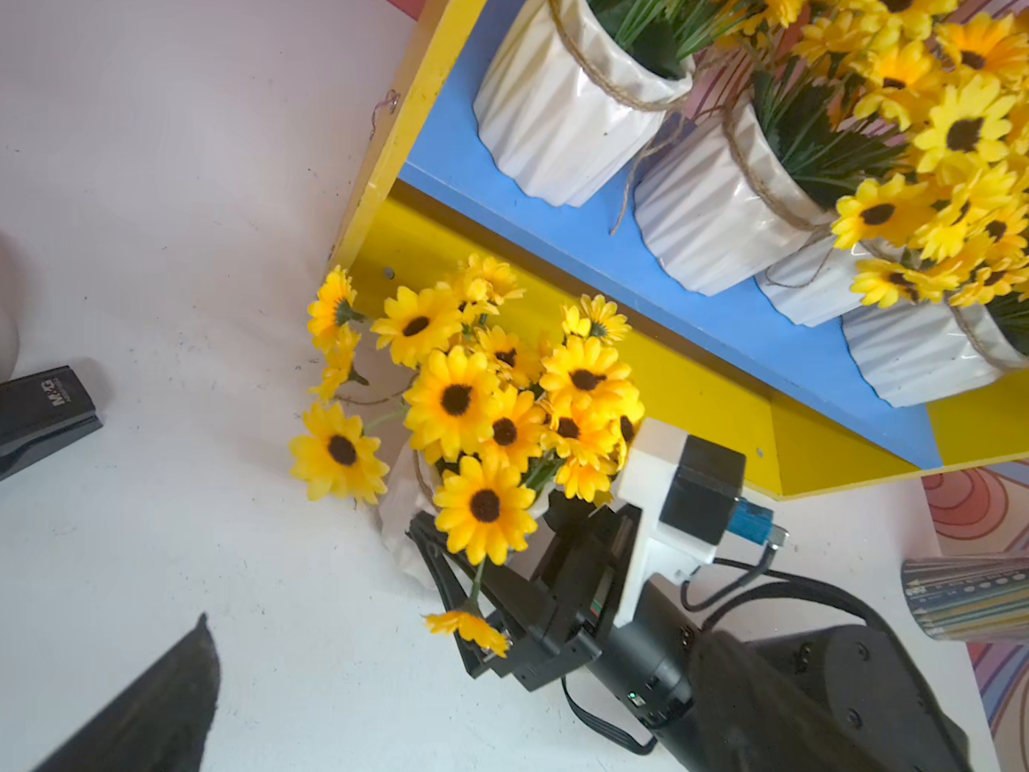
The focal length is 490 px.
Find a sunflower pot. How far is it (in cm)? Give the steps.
Pixel: (560, 132)
Opposite edges: (509, 29), (635, 154)
Size in pixels = sqrt((635 - 509)^2 + (154 - 29)^2) = 177 px
Actual size: about 8.5 cm
Distance = focal length * actual size / size in pixels = 490 * 8.5 / 177 = 23.5 cm
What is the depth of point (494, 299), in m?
0.24
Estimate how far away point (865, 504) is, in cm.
59.6
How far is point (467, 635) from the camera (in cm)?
22.8
